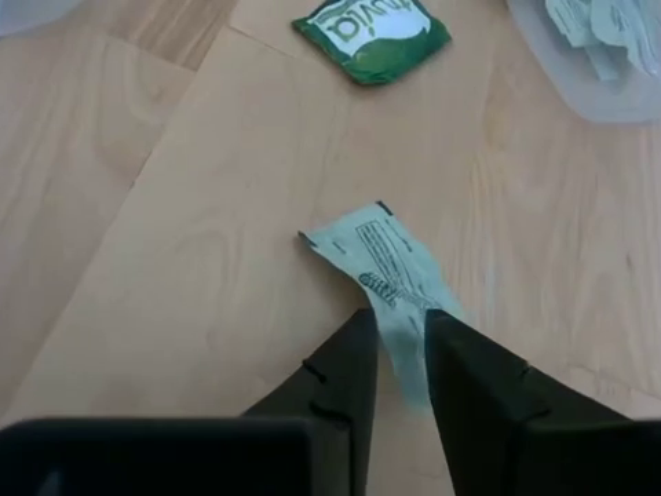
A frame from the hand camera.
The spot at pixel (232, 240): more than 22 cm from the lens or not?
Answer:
No.
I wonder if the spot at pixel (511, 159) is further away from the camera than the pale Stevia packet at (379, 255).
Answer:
Yes.
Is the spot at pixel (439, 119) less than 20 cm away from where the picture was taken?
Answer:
Yes.
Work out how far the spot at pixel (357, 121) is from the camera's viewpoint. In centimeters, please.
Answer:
14.5 cm.
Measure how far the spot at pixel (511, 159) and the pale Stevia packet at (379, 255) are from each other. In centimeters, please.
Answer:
7.3 cm.
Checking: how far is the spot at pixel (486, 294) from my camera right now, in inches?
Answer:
5.4 in.
